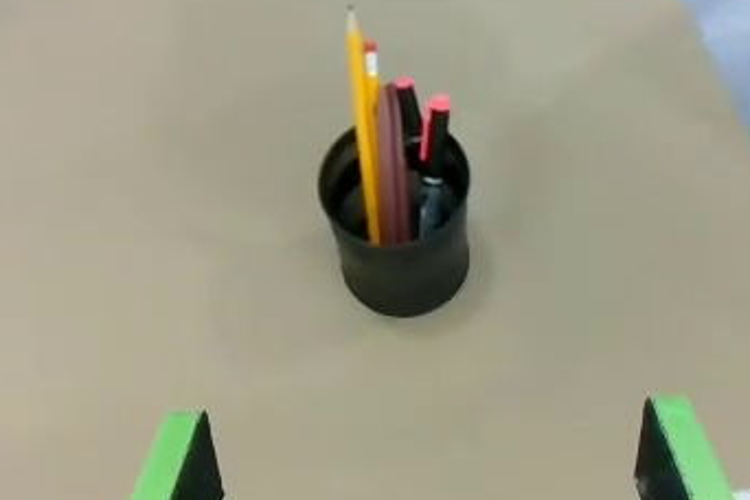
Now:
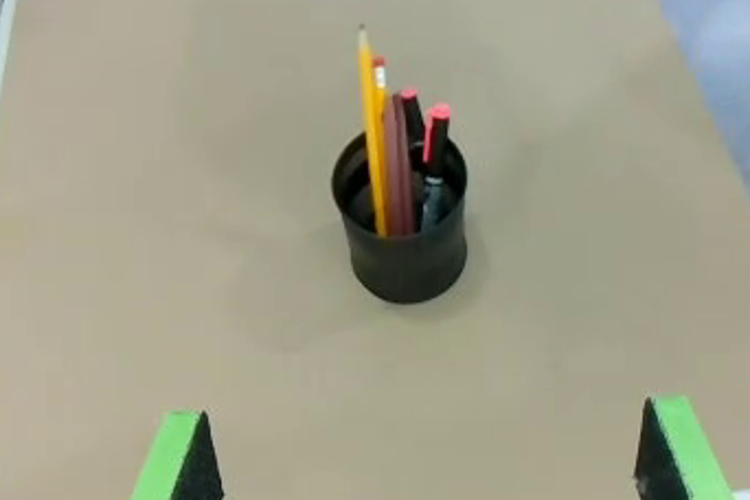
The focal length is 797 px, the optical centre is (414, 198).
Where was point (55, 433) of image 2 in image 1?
[22, 456]
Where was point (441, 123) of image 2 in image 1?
[441, 116]
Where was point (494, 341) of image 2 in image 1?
[499, 357]
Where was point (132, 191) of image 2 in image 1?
[105, 193]
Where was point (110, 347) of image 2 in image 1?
[80, 363]
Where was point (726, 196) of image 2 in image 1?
out of view
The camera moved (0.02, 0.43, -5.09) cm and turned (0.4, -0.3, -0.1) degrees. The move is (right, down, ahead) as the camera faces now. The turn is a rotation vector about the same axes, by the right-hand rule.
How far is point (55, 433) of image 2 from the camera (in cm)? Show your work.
Same point in image 1: (22, 456)
Lens distortion: too large to triangulate
Estimated depth ≈ 50.5 cm
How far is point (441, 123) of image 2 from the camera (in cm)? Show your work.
Same point in image 1: (441, 116)
Lens distortion: small
With the camera's turn undone = (441, 116) rotated by (-0.4, 0.3, 0.1) degrees = (445, 122)
Shift in x = 445 - 441 = 4 px, too small to triangulate
Estimated depth ≈ 48.5 cm
